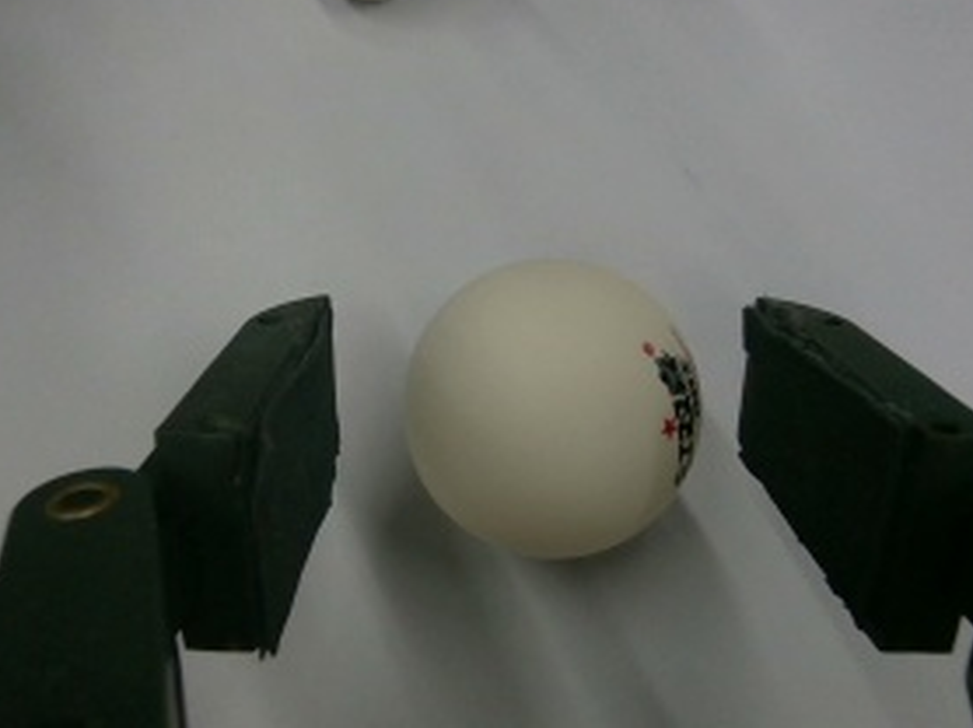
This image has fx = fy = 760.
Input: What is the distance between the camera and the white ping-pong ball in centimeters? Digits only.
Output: 8.6
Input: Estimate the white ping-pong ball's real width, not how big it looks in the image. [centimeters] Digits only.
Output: 3.6
